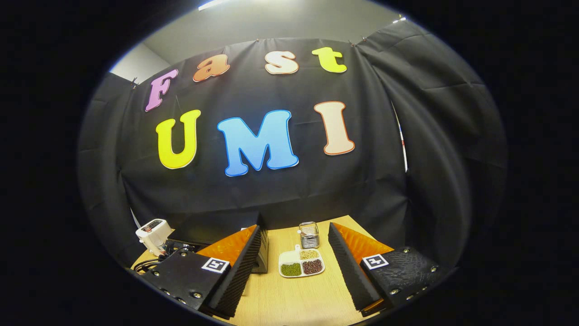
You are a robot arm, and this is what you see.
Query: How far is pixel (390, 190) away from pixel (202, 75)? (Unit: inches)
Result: 51.6
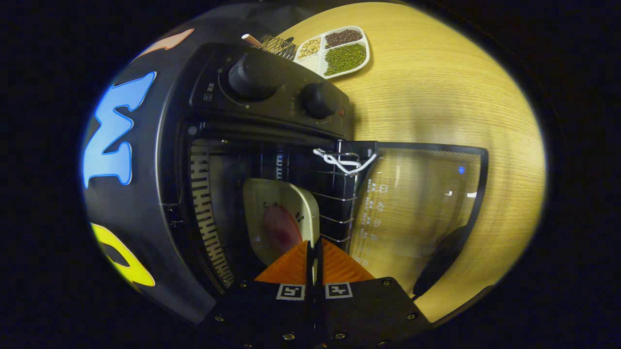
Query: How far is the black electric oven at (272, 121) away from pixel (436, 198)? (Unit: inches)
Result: 6.7
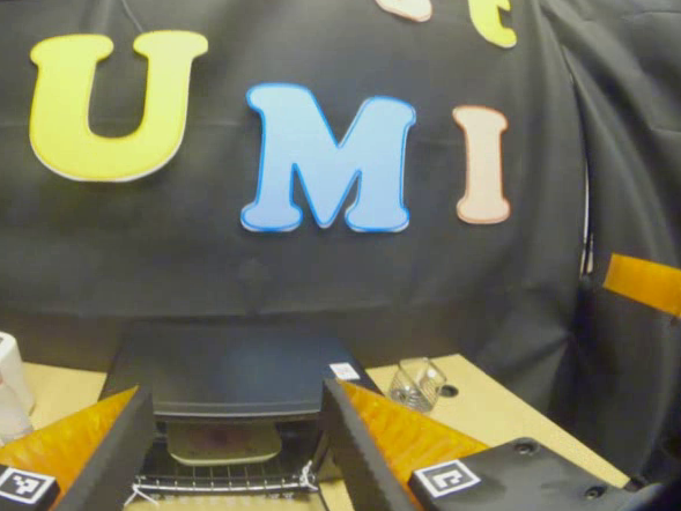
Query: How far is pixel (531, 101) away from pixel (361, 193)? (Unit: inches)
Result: 26.7
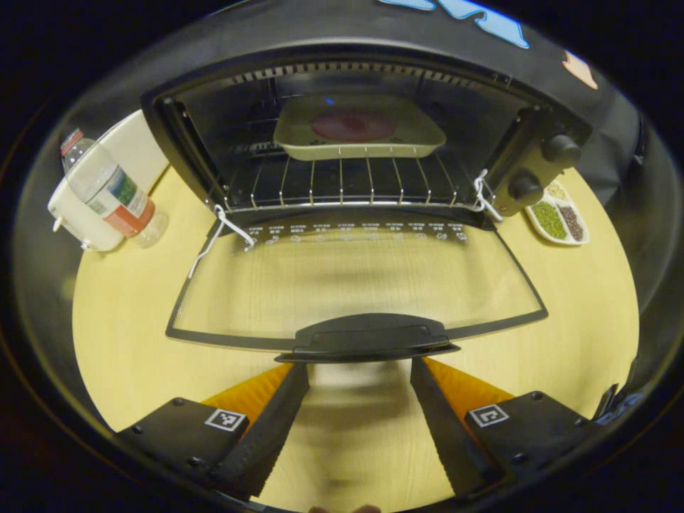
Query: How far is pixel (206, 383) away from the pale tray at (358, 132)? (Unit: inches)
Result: 11.7
